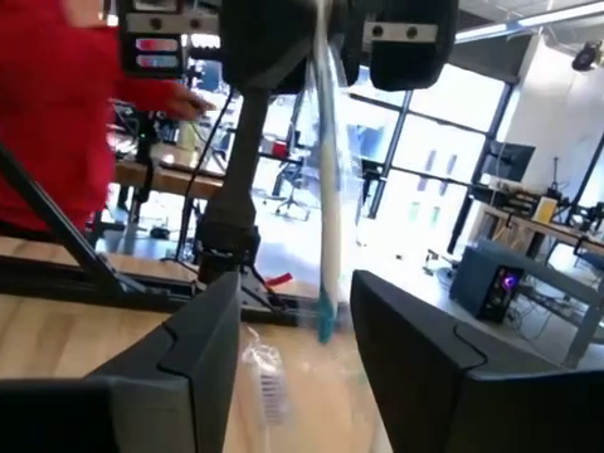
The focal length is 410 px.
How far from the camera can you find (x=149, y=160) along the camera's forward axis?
148.6cm

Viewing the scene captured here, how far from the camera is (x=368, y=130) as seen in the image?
15.650 feet

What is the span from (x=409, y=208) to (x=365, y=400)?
15.281 feet

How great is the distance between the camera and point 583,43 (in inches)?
180.32

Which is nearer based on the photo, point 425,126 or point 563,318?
point 563,318

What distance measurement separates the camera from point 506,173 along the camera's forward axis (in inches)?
152.27

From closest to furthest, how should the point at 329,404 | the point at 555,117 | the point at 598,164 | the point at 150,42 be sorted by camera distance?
the point at 150,42, the point at 329,404, the point at 598,164, the point at 555,117

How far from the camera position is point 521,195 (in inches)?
143.97

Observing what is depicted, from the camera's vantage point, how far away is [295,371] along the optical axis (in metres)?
0.499

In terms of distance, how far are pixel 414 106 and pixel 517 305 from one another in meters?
2.447

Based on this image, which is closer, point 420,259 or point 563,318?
point 563,318

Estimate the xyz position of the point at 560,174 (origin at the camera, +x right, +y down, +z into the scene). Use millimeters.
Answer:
(2548, -518, 4264)

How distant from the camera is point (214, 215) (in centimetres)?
53.9

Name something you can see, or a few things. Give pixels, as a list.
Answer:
- handle (325, 214)

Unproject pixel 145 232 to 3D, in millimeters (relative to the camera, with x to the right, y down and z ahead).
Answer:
(-1086, 39, 2745)

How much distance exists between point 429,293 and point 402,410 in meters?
3.514

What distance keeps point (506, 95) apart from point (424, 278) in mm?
2548

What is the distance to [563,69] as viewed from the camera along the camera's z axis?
4654mm
